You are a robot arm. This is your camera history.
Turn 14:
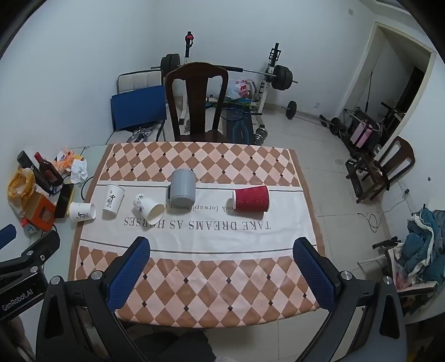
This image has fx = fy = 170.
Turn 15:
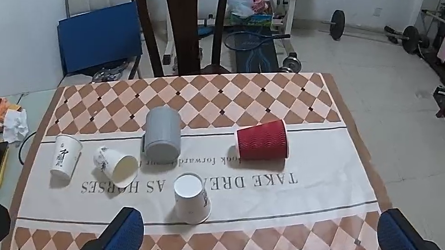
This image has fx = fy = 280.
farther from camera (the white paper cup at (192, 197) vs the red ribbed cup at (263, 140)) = The red ribbed cup
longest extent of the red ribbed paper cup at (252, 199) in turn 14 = 11cm
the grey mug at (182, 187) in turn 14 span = 12cm
